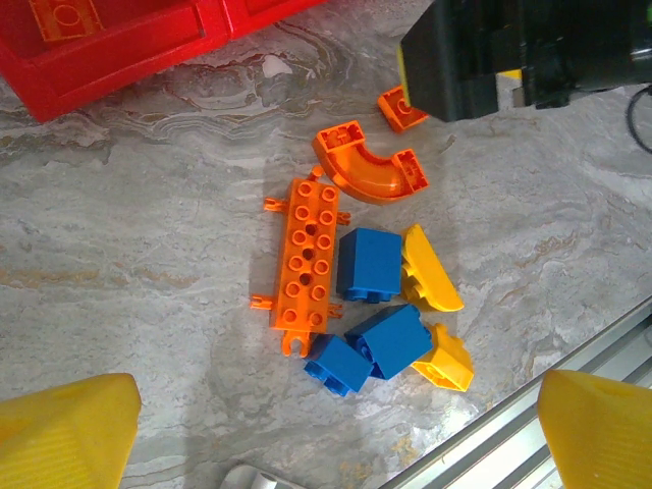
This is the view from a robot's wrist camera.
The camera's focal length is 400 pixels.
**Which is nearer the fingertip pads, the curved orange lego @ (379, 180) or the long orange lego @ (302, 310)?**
The long orange lego

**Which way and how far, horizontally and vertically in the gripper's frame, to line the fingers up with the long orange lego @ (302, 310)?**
Left 2.0 cm; down 6.7 cm

